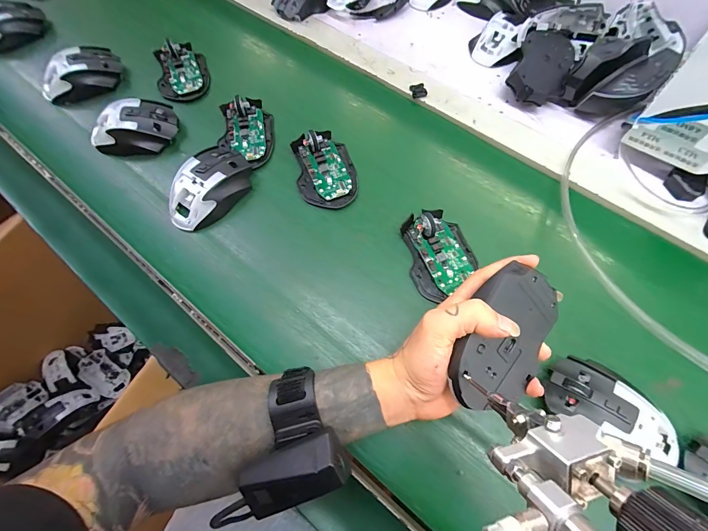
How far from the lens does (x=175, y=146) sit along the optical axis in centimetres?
45.4

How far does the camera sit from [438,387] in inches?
9.18

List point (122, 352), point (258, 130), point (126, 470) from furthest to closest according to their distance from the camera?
point (122, 352)
point (258, 130)
point (126, 470)

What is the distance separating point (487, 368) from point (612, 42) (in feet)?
1.498

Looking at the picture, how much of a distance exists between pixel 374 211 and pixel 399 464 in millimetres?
273

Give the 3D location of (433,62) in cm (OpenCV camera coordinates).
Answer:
(12.2, -31.3, 50.8)

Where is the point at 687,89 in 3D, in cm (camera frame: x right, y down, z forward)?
(33.5, -17.6, 33.1)

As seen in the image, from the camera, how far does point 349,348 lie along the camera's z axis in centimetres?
33.7

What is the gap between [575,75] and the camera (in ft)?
1.365

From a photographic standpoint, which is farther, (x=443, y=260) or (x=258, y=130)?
(x=258, y=130)

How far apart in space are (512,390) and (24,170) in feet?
1.897

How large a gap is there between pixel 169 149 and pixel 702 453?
0.656 m

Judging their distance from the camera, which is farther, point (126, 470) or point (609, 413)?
point (609, 413)

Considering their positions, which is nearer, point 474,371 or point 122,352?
point 474,371

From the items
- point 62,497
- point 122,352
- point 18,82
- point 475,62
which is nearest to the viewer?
point 62,497

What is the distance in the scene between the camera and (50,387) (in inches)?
26.53

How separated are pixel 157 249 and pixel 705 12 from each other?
0.760 m

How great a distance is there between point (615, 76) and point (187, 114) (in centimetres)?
55.6

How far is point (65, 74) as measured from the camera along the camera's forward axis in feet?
1.545

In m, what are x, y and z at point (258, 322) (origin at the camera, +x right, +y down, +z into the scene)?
(-0.102, 0.061, 0.350)

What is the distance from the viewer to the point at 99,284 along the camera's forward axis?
1.192ft

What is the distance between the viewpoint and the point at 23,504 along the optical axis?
0.190 meters

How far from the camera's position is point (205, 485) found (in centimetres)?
23.9
